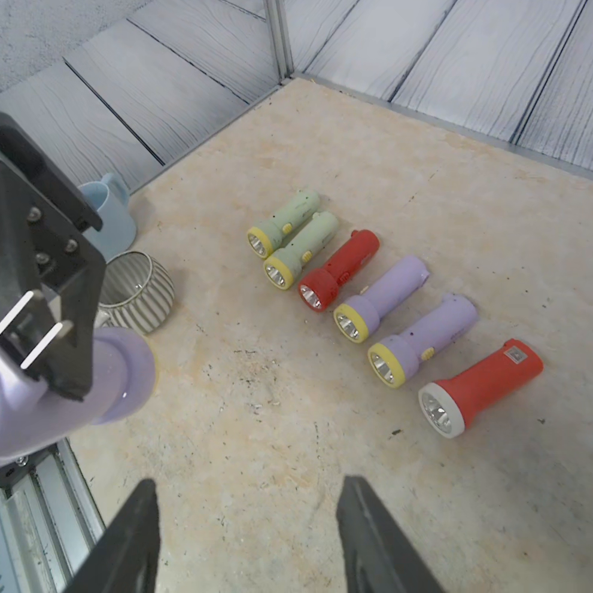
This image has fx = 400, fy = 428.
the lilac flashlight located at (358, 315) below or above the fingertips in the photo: Above.
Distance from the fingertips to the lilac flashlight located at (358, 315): 0.36 m.
